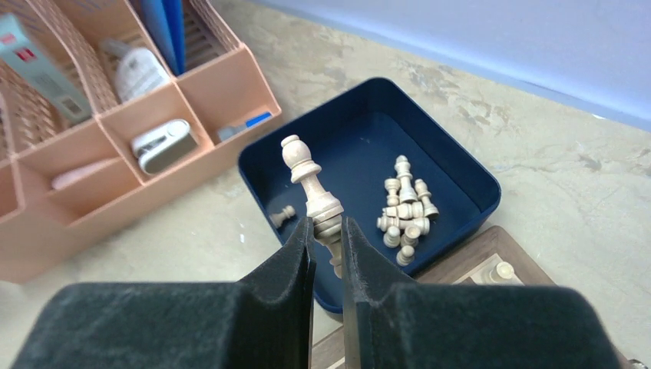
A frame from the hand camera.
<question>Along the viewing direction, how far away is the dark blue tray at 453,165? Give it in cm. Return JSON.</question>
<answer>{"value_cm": 33.4}</answer>
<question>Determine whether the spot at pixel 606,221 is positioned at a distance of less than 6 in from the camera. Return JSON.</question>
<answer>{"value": false}</answer>
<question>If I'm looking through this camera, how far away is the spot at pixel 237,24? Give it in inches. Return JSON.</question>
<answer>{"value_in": 20.2}</answer>
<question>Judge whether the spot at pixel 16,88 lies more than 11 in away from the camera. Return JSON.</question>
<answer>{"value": true}</answer>
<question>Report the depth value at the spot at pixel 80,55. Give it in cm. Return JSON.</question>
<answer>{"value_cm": 38.8}</answer>
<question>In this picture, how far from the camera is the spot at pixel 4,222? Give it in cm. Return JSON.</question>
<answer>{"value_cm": 27.7}</answer>
